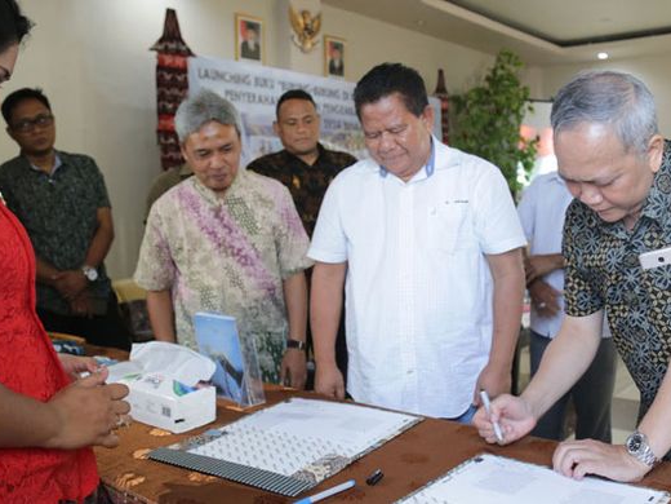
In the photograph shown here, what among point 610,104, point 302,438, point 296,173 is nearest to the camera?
point 610,104

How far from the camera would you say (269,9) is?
537cm

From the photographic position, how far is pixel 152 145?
465cm

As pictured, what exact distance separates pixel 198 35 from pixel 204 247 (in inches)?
121

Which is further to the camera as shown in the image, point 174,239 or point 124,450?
point 174,239

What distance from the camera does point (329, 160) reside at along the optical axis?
132 inches

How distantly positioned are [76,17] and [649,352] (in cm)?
383

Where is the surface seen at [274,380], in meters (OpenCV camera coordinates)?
(-0.19, 0.41, 2.26)

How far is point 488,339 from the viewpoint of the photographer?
6.41ft

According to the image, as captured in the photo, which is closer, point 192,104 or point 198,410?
point 198,410

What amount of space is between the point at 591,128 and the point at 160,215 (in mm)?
1426

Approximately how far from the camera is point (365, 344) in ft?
6.44

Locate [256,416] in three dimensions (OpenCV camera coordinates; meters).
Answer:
(-0.18, 0.37, 1.59)

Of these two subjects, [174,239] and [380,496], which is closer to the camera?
[380,496]

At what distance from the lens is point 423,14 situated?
6.54 meters

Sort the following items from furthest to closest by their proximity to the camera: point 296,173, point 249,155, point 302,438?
point 249,155, point 296,173, point 302,438

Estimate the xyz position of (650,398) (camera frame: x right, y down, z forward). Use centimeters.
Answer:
(63, 29, 141)

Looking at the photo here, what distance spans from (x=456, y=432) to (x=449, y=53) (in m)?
6.97

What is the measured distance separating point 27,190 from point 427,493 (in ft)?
8.82

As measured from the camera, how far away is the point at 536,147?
8111mm

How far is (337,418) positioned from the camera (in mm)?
1535

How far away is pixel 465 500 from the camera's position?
110cm

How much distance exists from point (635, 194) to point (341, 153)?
233 centimetres
